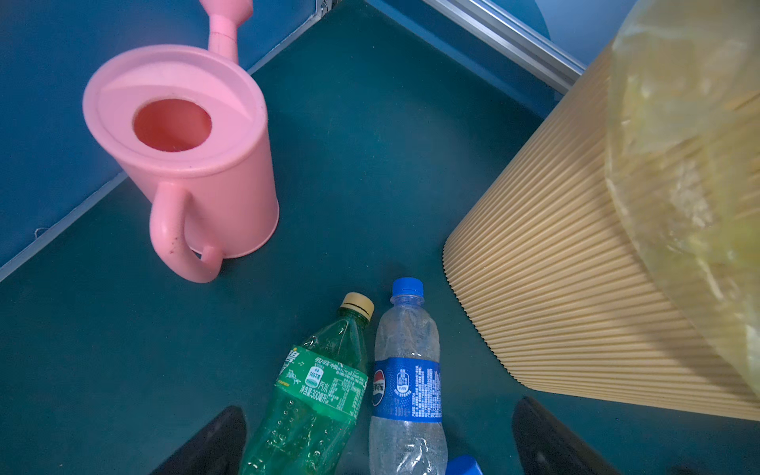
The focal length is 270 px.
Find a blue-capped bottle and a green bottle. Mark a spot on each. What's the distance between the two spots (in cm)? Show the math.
Blue-capped bottle: at (407, 439), depth ≈ 18.9 cm
Green bottle: at (299, 439), depth ≈ 18.0 cm
Difference across the image ≈ 7.5 cm
Depth difference = 18.9 − 18.0 = 0.9 cm
Total distance = √(difference across the image² + depth difference²) = √(7.5² + 0.9²) = 7.6 cm
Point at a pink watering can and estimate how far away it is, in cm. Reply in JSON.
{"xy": [175, 107], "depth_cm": 16.2}
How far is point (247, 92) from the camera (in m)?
0.172
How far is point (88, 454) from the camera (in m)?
0.178
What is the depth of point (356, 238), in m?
0.287
